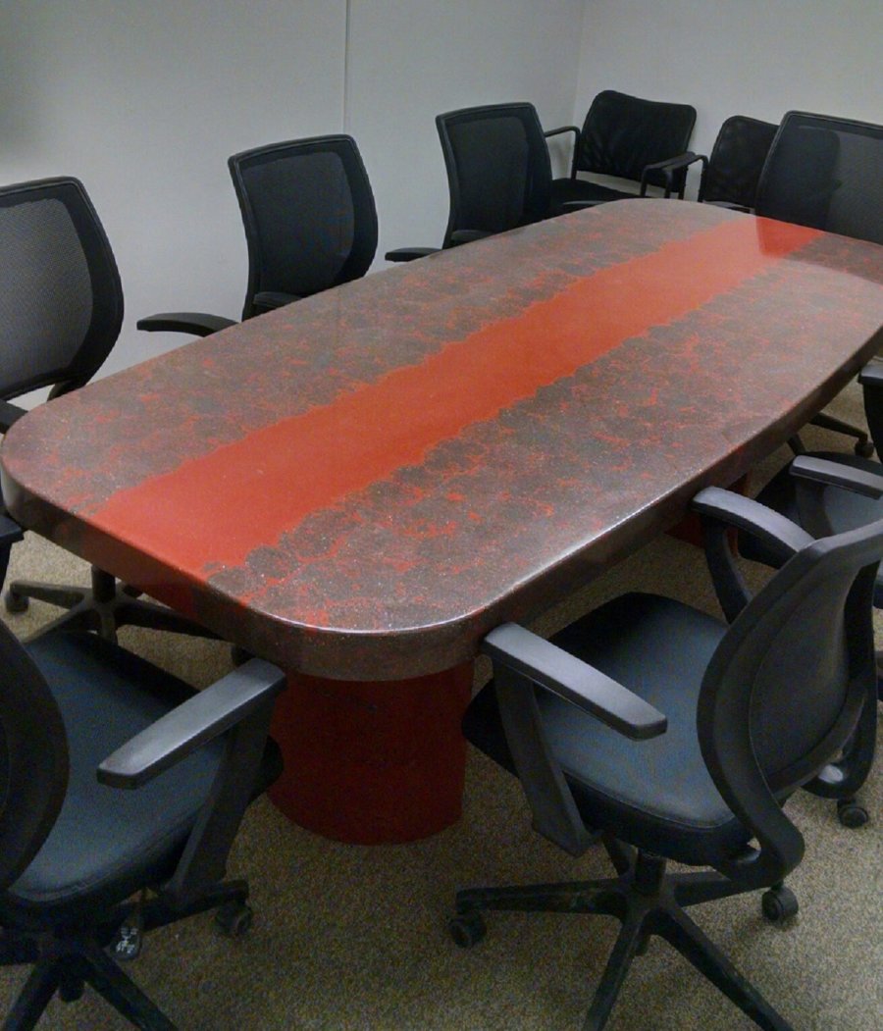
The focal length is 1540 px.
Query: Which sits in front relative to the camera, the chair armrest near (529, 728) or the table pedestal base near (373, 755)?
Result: the chair armrest
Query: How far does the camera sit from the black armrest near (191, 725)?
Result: approximately 207.9 centimeters
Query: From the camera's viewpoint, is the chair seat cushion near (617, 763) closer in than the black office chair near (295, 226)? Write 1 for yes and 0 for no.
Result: 1
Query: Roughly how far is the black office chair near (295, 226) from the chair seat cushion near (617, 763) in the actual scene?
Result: approximately 176.7 centimeters
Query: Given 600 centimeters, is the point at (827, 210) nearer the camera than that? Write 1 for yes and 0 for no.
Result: 1
